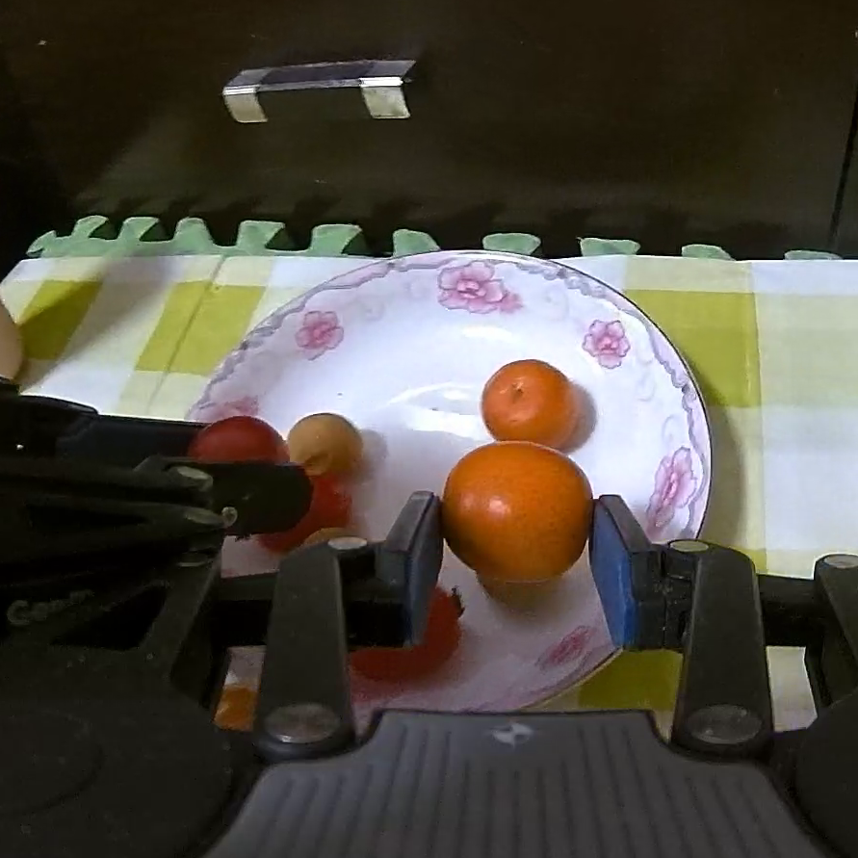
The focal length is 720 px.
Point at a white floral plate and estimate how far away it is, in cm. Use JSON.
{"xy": [396, 347], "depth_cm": 28.6}
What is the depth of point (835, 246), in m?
0.300
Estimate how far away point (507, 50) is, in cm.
27.5
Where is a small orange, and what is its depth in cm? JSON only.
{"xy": [513, 503], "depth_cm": 13.6}
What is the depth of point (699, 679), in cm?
6.5
